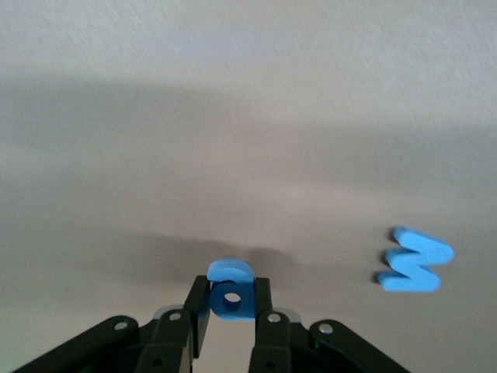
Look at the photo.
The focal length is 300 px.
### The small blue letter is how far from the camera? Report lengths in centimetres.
14.8 cm

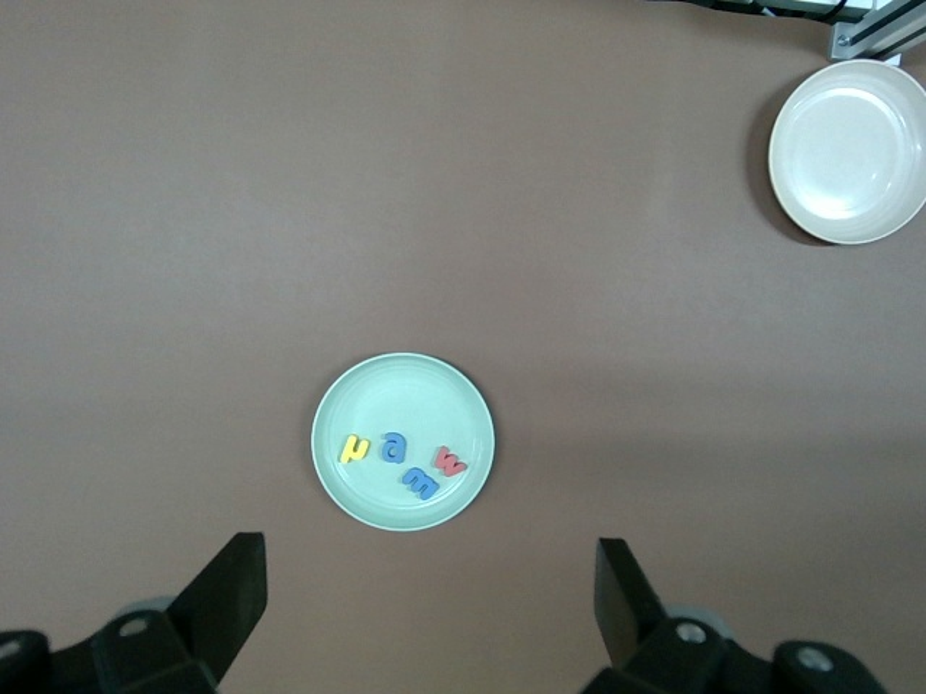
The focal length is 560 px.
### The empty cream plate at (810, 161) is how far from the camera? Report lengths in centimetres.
63.4 cm

